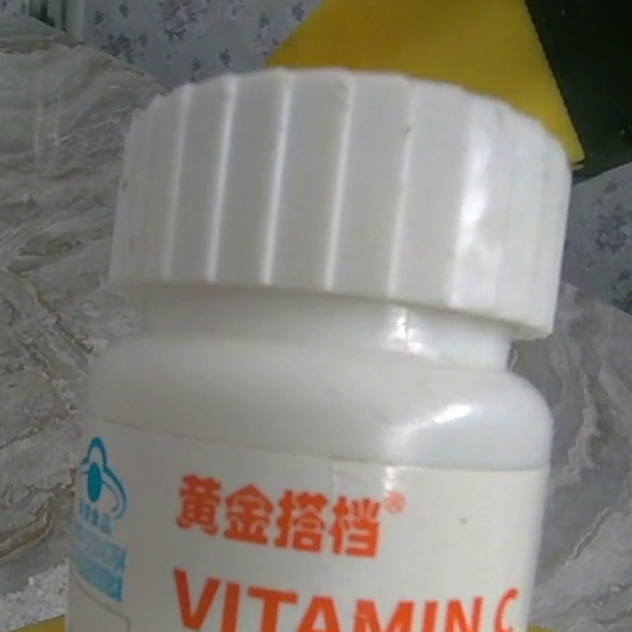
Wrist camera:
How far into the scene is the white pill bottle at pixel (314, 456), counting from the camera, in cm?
4
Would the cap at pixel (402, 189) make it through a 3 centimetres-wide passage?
Yes.
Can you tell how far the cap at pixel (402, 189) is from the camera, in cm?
4
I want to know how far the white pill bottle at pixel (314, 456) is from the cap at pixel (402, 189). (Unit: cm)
2
